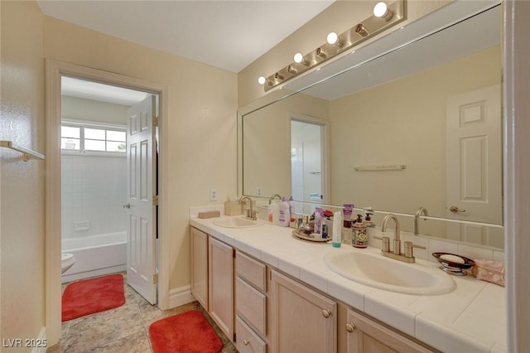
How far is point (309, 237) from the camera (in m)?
1.468
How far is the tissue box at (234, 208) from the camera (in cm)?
243.2
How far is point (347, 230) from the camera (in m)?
1.381
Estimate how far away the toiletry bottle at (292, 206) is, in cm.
190.6
